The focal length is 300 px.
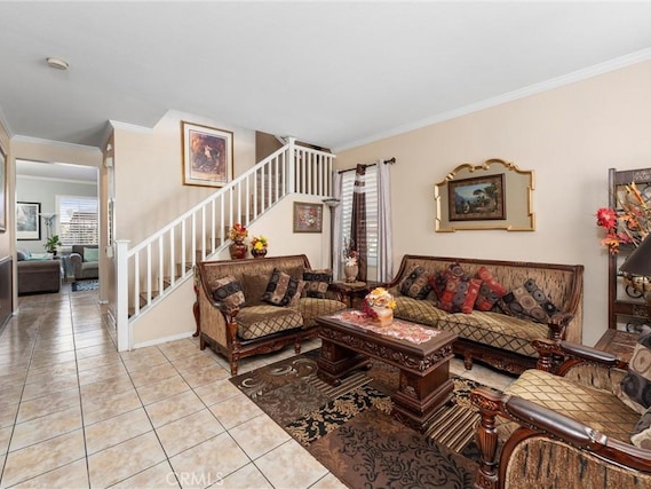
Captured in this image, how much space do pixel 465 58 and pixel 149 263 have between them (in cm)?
388

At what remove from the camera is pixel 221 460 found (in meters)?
1.74

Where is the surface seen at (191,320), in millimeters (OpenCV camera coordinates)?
(-1736, 978, 3878)

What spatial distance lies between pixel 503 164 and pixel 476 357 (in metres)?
2.17

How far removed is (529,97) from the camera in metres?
3.23

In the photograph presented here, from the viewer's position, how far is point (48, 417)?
2.15 meters

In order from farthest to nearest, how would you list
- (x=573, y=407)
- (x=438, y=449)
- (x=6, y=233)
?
(x=6, y=233), (x=438, y=449), (x=573, y=407)

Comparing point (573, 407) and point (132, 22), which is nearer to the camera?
point (573, 407)

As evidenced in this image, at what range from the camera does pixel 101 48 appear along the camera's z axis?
8.18 feet

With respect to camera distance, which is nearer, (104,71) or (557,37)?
(557,37)

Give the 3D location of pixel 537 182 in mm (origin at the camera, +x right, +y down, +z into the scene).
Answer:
(2290, -669, 3208)

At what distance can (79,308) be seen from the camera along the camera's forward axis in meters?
5.19

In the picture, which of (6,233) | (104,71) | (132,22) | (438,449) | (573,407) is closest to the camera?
(573,407)

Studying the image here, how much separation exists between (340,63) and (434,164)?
1.95 metres

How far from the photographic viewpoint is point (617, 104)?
8.92 ft

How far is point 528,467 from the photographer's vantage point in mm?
1196

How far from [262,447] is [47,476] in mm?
1134

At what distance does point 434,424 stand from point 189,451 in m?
1.60

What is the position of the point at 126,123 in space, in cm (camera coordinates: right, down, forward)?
(-279, -170, 420)

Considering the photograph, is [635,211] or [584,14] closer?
[584,14]

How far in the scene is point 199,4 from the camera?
2.02m

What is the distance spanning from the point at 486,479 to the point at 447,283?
219cm

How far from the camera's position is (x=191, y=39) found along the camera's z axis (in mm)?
2395
